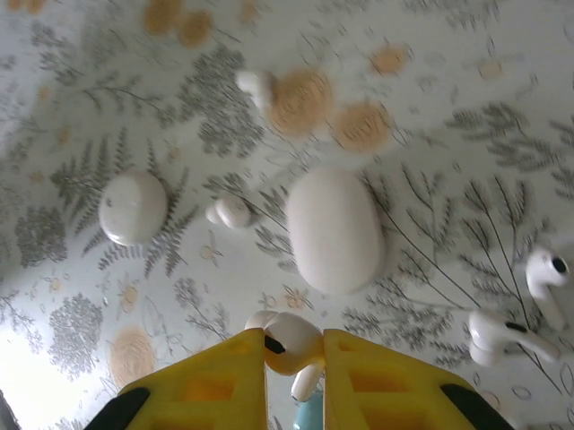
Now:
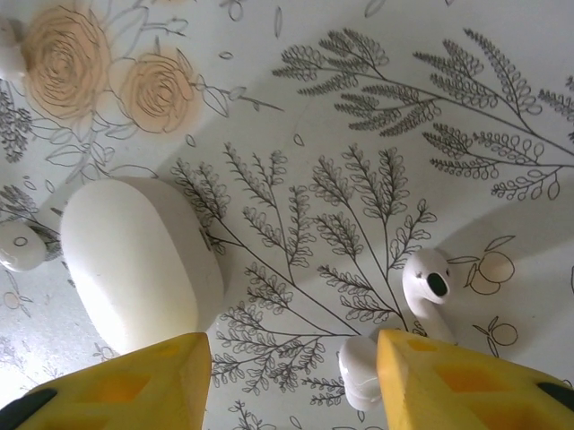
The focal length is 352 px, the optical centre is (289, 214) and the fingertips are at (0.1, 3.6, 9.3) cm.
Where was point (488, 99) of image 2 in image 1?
out of view
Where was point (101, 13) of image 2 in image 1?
[332, 77]
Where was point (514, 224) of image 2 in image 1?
out of view
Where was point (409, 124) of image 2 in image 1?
[541, 166]
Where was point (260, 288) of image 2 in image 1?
[409, 265]
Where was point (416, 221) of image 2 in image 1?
[540, 231]
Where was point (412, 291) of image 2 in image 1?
[535, 276]
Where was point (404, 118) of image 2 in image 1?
[538, 162]
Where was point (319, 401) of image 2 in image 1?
[441, 362]
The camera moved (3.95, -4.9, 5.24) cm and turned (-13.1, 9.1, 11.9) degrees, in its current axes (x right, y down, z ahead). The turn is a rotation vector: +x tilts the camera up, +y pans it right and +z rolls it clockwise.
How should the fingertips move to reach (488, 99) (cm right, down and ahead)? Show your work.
Same point in image 1: out of view, so can't triangulate
Estimated depth: about 9.4 cm
Right of the camera = (x - centre x) * depth / focal length = (488 - 289) * 9.4 / 352 = 5.3 cm
Down from the camera = (y - centre y) * depth / focal length = (99 - 214) * 9.4 / 352 = -3.1 cm
Offset = (right, down, depth) - fingertips = (5.3, -3.1, 9.4) - (0.1, 3.6, 9.3) = (5.2, -6.7, 0.1) cm
Would closing now pinch that exact spot? no
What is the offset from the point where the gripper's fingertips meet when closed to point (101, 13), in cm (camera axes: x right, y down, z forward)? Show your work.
Same point in image 1: (332, 77)
Lens distortion: small
Corrected for the turn = (332, 77) rotated by (13.1, -9.1, -11.9) degrees = (236, -27)
Disparity in x = 236 - 101 = 135 px
Pixels from centre = 236 - 289 = -53 px
Depth = (focal length * move right - pixels from centre * move ahead) / disparity = (352 * 3.95 - (-53) * 5.24) / 135 = (1390.4 - (-277.72)) / 135 = 1668.12 / 135 = 12.4 cm
Right of the camera = (x - centre x) * depth / focal length = (101 - 289) * 12.4 / 352 = -6.6 cm
Down from the camera = (y - centre y) * depth / focal length = (13 - 214) * 12.4 / 352 = -7.1 cm
Offset = (right, down, depth) - fingertips = (-6.6, -7.1, 12.4) - (0.1, 3.6, 9.3) = (-6.7, -10.7, 3.1) cm
Would closing now pinch that exact spot? no
